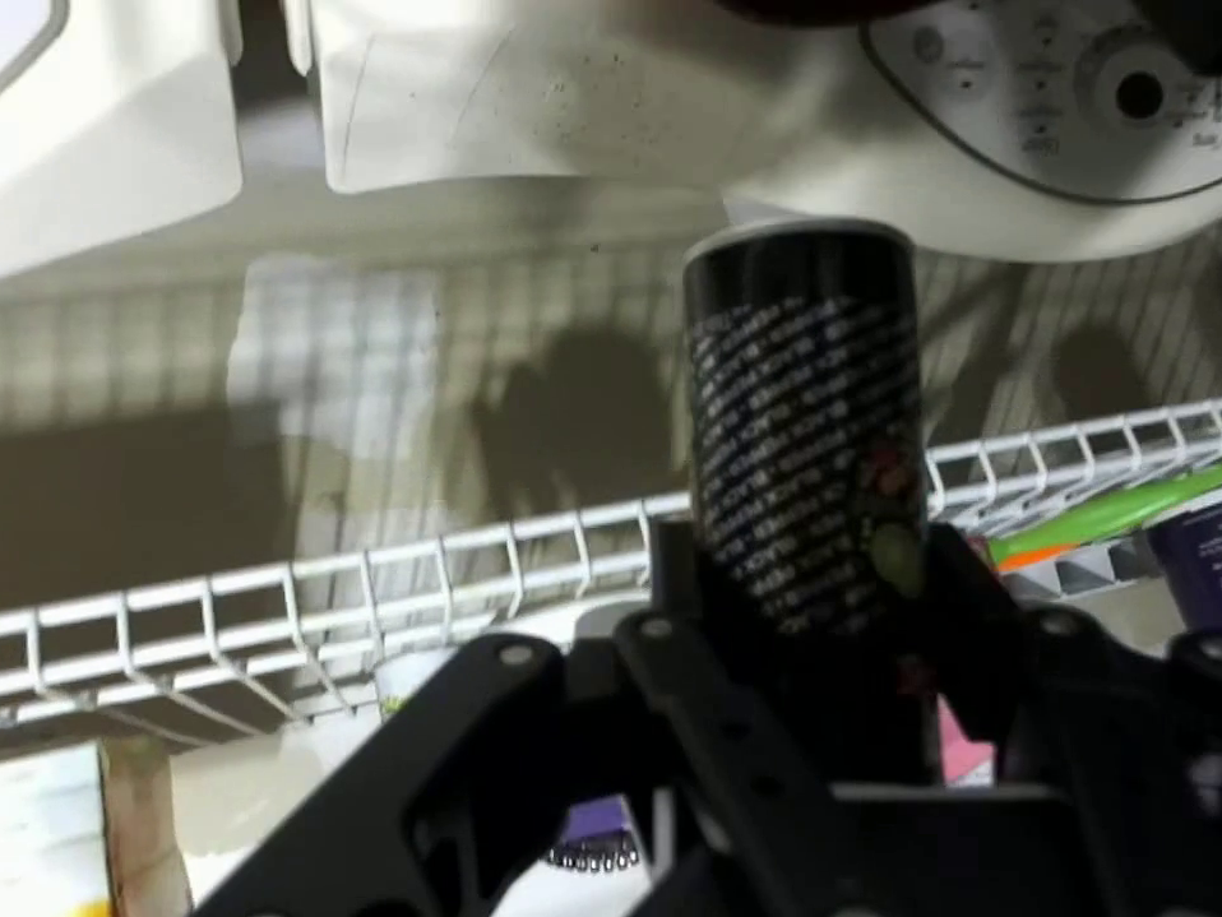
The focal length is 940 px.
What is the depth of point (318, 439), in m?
0.688
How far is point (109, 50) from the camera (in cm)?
35.5
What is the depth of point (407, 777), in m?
0.094
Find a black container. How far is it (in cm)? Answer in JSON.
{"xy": [799, 288], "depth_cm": 14.7}
